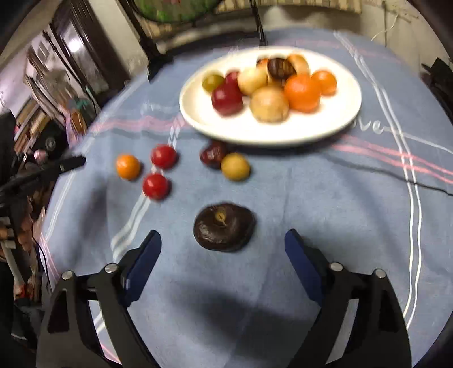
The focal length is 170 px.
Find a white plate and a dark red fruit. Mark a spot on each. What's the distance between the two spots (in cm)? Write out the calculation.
White plate: at (339, 110), depth ≈ 16.3 cm
Dark red fruit: at (211, 156), depth ≈ 17.4 cm
Offset across the image ≈ 16.3 cm
Depth offset = 17.4 - 16.3 = 1.1 cm
Straight-line distance = √(offset across the image² + depth offset²) = √(16.3² + 1.1²) = 16.3 cm
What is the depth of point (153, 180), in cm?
17.7
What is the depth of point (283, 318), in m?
0.097
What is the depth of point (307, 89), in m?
0.156
